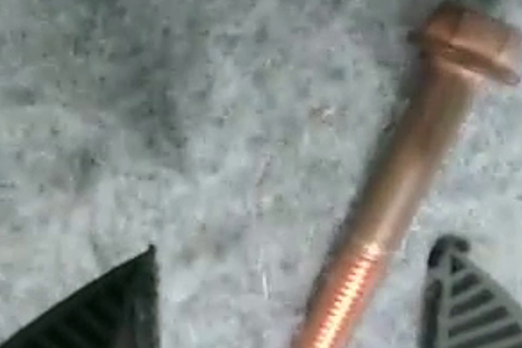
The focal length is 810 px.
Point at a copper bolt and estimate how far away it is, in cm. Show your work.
Pixel: (406, 184)
Edge pixels: (307, 302), (488, 17)
Size in the image = √((488 − 307)² + (302 − 17)²) = 338 px
Actual size ≈ 6.2 cm
Distance from the camera = focal length × actual size / size in the image = 810 × 6.2 / 338 = 14.9 cm
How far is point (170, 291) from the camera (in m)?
0.149
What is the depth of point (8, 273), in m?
0.139
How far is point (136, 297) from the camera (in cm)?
12.1
